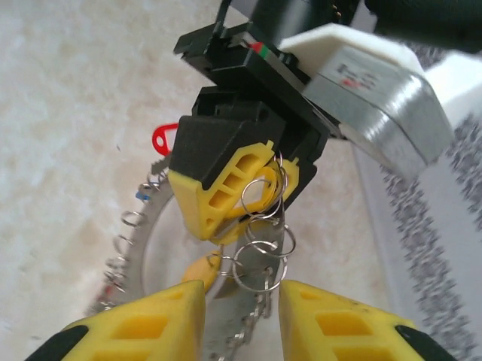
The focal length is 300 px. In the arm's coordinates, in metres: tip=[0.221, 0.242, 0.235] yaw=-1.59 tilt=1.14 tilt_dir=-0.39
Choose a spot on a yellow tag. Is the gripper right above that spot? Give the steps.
Yellow tag: at (205, 270)
Going straight down, the gripper lands at: (73, 338)
Error right in the picture: about 0.019 m
Error up in the picture: about 0.022 m
Picture right, in the arm's axes = (cos(yaw), sin(yaw)) = (cos(-1.59), sin(-1.59)) = (-0.019, -1.000)
Picture up, in the arm's axes = (-sin(yaw), cos(yaw)) = (1.000, -0.019)
Move = error right * picture right + error up * picture up = 0.019 * (-0.019, -1.000) + 0.022 * (1.000, -0.019) = (0.022, -0.019) m
New position = tip + move = (0.221, 0.242) + (0.022, -0.019) = (0.243, 0.223) m
Length of the move = sqrt(0.022^2 + (-0.019)^2) = 0.029 m
Lined up (within 0.02 m)? 0.029 >= 0.02, so no
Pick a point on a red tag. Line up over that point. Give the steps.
Red tag: at (163, 150)
Going straight down, the gripper lands at: (73, 338)
Error right in the picture: about -0.002 m
Error up in the picture: about 0.110 m
Picture right, in the arm's axes = (cos(yaw), sin(yaw)) = (cos(-1.59), sin(-1.59)) = (-0.019, -1.000)
Picture up, in the arm's axes = (-sin(yaw), cos(yaw)) = (1.000, -0.019)
Move = error right * picture right + error up * picture up = -0.002 * (-0.019, -1.000) + 0.110 * (1.000, -0.019) = (0.110, 0.000) m
New position = tip + move = (0.221, 0.242) + (0.110, 0.000) = (0.331, 0.242) m
Length of the move = sqrt(0.110^2 + 0.000^2) = 0.110 m
Lined up before the move (within 0.02 m)? 0.110 >= 0.02, so no
